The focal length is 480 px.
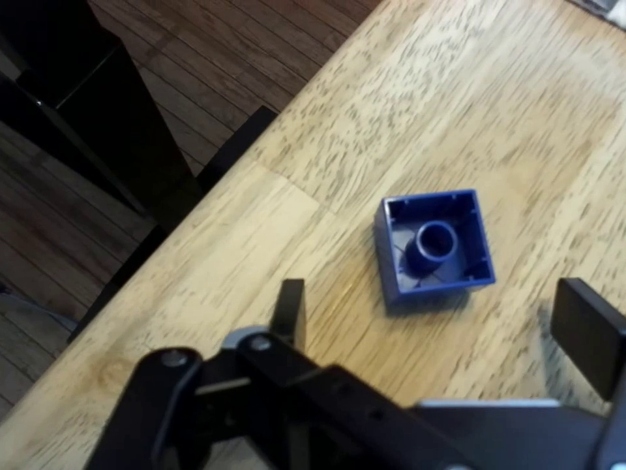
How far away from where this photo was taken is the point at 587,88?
0.188 meters

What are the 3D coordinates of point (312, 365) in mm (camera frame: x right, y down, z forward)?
(0, 29, 105)

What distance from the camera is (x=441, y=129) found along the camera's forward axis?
181 mm

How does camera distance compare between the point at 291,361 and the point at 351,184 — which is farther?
the point at 351,184

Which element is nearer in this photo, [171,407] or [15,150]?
[171,407]

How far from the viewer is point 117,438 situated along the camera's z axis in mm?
87

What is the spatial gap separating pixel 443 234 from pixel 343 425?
84 millimetres

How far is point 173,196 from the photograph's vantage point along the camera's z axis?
0.799 metres

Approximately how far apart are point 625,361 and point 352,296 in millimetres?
82

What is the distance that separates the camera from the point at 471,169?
0.581 feet

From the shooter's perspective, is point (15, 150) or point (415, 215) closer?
point (415, 215)

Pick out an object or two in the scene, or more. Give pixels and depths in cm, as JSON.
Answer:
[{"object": "blue block", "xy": [437, 248], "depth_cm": 15.4}]

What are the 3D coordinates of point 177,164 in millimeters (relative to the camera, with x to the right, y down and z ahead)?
(-202, -106, 735)

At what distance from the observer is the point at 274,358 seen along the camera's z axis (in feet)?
0.364

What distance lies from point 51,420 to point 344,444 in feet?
0.381

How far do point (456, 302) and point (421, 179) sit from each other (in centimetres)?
4.7

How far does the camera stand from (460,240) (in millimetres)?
158

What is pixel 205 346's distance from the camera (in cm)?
16.0
